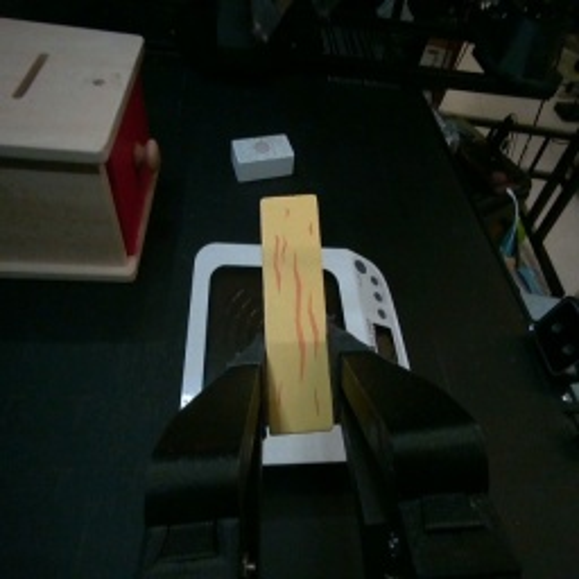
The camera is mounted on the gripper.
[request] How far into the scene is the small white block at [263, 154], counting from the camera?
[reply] 16.3 in.
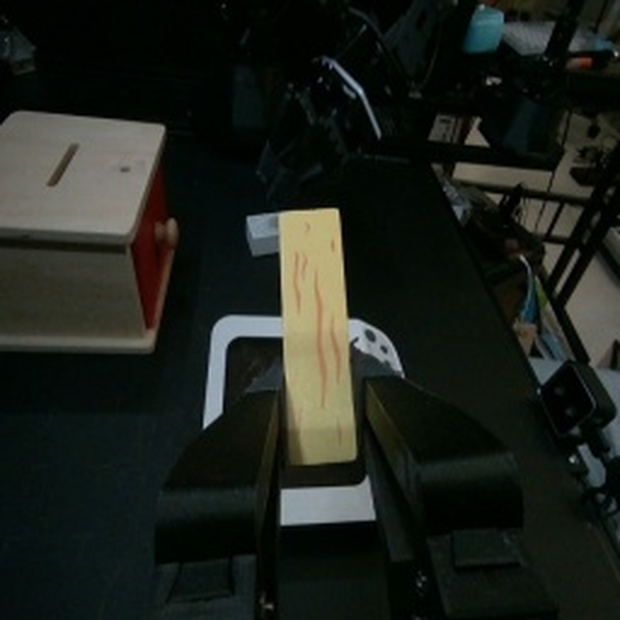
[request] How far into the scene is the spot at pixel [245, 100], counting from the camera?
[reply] 21.9 in.
